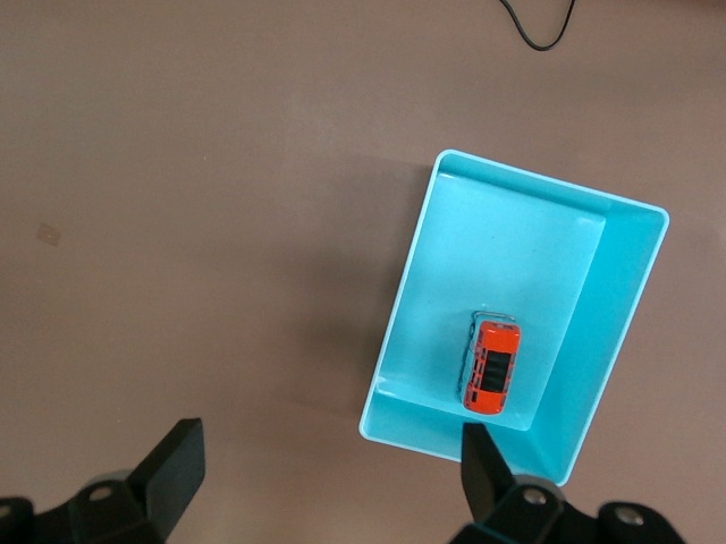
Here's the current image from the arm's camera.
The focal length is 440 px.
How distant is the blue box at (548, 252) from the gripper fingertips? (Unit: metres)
0.450 meters
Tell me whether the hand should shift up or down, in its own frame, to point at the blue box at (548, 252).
up
